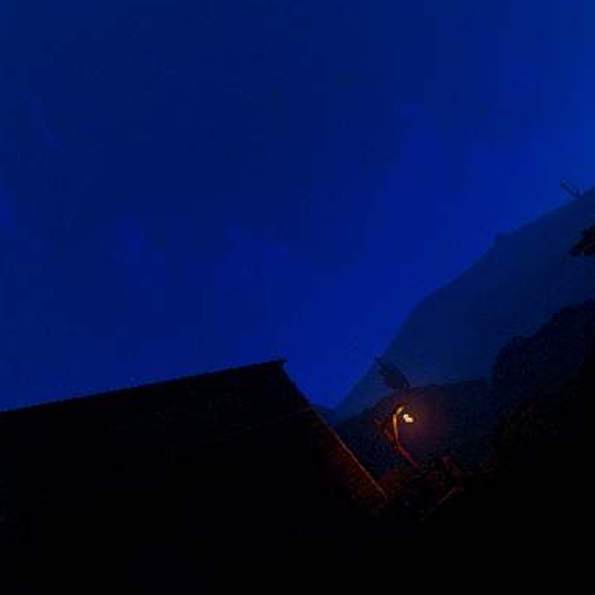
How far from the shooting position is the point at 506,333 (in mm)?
63476

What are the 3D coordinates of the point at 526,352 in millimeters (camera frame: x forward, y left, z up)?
(30172, -14214, -3506)

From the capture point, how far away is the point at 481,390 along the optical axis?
37.8 m

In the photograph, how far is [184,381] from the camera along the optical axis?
14435mm

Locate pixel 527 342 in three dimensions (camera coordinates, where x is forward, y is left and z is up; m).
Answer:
(30.80, -14.59, -2.99)

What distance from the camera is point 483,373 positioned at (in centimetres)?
6434

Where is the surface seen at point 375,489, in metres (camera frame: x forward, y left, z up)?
(15.53, -2.50, -6.29)

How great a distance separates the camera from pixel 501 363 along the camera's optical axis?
3220cm

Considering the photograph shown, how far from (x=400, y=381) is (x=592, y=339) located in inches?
699

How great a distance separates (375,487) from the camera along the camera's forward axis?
15597 mm

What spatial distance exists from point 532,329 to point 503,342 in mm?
4441

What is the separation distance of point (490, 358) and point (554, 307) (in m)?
10.3

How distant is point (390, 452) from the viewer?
31.2m

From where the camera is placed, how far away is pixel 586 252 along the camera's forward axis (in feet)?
52.2

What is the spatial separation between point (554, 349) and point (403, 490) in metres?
16.6

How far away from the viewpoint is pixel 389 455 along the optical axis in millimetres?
31075
